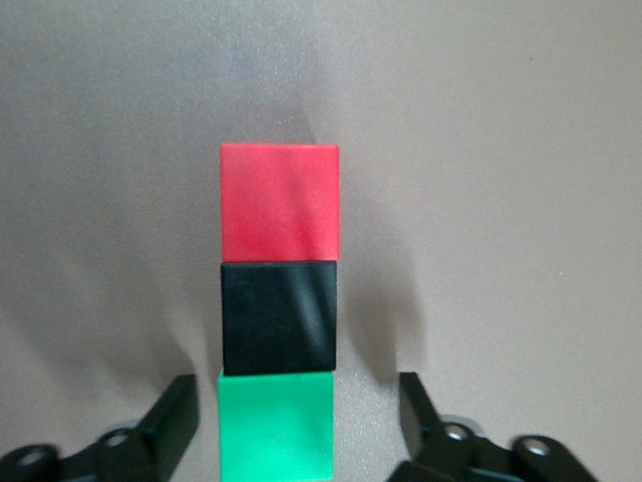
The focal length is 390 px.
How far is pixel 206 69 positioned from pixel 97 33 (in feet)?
0.126

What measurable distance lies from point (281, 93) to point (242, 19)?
0.098ft

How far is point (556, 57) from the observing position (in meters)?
0.157

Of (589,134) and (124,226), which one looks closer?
(124,226)

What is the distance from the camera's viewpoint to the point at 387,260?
0.153m

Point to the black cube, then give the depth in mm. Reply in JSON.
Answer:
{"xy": [279, 316], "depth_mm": 111}

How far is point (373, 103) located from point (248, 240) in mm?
78

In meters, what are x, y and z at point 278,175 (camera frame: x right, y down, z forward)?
(-0.012, -0.019, 0.108)

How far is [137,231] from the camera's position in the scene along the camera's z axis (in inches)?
5.52

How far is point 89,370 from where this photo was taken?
14.1 cm

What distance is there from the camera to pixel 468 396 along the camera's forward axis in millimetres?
162

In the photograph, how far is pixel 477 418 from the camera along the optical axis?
16.3 cm

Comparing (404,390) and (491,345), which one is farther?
(491,345)

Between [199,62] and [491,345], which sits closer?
[199,62]

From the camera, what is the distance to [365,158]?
0.150 m

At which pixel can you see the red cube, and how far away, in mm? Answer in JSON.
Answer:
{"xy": [279, 201], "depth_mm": 108}

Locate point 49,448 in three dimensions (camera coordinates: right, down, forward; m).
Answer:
(-0.073, 0.055, 0.102)

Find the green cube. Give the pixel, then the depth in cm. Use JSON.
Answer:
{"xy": [276, 425], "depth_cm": 11.3}

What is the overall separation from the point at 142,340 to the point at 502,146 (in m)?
0.159

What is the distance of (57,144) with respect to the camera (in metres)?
0.135
